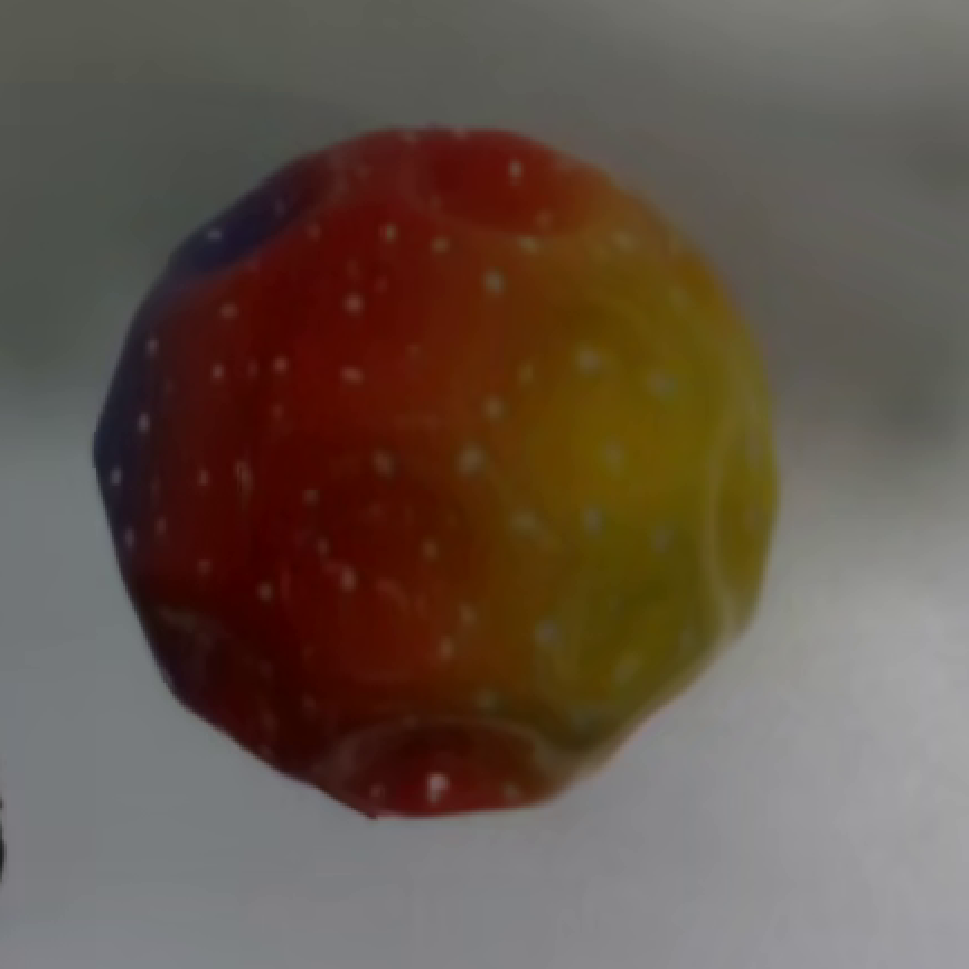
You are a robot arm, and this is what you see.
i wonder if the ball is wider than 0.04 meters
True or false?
true
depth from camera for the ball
0.10 meters
